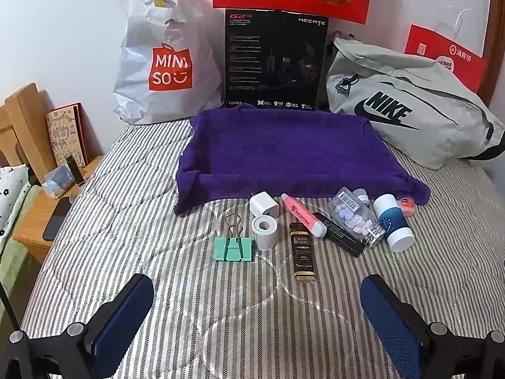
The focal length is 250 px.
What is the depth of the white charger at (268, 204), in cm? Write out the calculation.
True size ~ 3.7 cm
Edges: (249, 204), (279, 205)
Apparent size = sqrt((279 - 249)**2 + (205 - 204)**2) = 30 px
Distance = focal length * true size / apparent size = 250 * 3.7 / 30 = 30.8 cm
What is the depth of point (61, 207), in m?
0.526
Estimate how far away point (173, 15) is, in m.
0.299
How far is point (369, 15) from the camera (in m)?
0.422
